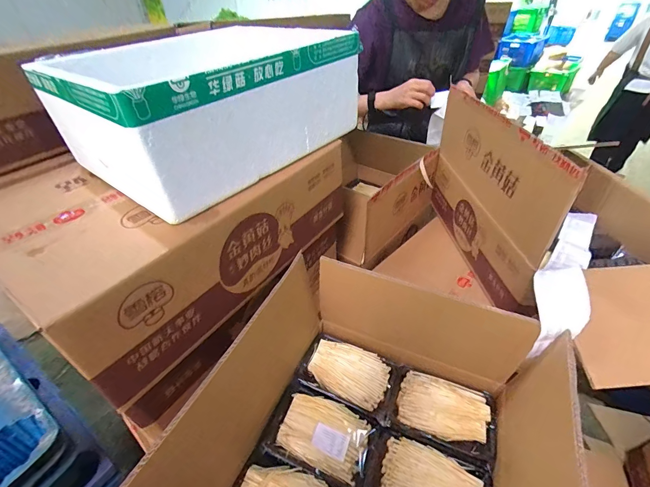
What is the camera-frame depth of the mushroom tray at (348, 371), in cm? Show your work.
Opposite edges: (311, 354), (388, 388)
Actual size parallel to the image plane ≈ 16.7 cm
Apparent size = √((388 − 311)² + (388 − 354)²) = 84 px
Focal length ≈ 330 px
Depth = focal length × actual size / apparent size = 330 × 16.7 / 84 = 65.6 cm
